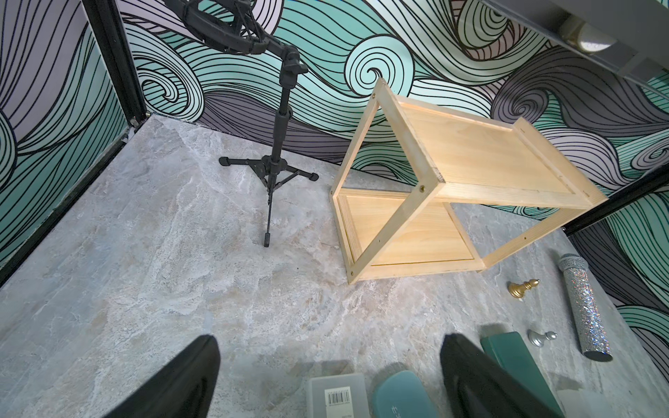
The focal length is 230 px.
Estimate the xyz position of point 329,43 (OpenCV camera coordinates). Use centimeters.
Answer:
(-0.1, -27.7, 40.8)

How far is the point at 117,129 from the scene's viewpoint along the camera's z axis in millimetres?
457

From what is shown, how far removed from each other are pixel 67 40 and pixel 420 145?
500mm

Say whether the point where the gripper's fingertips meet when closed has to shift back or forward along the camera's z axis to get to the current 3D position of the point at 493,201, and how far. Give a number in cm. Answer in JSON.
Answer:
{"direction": "forward", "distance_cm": 16.3}

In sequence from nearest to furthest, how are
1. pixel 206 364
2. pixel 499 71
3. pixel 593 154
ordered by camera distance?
pixel 206 364 → pixel 499 71 → pixel 593 154

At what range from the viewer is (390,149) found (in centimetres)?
55.9

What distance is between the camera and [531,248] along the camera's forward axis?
0.602 m

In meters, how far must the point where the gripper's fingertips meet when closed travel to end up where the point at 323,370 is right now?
0.254

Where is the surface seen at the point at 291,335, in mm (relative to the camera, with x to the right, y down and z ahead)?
(-52, 155, 317)

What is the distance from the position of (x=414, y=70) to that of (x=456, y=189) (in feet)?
0.986

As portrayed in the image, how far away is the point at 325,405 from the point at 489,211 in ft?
2.006

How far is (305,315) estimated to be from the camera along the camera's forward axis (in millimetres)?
337

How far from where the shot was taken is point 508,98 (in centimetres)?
47.3

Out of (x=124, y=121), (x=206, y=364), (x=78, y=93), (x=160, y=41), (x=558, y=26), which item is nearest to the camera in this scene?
(x=206, y=364)

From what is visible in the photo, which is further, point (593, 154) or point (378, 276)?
point (593, 154)

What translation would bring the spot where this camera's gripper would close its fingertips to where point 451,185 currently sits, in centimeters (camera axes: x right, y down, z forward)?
(12.6, -7.7, 14.7)

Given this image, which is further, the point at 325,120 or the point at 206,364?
the point at 325,120

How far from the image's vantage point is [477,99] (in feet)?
1.560

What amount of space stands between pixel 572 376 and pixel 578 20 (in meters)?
0.526

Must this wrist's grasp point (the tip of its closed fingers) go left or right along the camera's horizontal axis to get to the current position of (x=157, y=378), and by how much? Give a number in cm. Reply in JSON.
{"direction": "left", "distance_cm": 5.3}

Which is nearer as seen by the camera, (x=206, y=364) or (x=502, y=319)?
(x=206, y=364)

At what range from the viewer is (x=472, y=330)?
407 millimetres

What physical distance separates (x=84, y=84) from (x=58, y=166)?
128 millimetres

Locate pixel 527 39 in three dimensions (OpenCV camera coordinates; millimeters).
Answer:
(337, -277, 401)

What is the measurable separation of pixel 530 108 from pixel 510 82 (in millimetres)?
87

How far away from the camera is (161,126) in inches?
17.81

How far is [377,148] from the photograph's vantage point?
0.556m
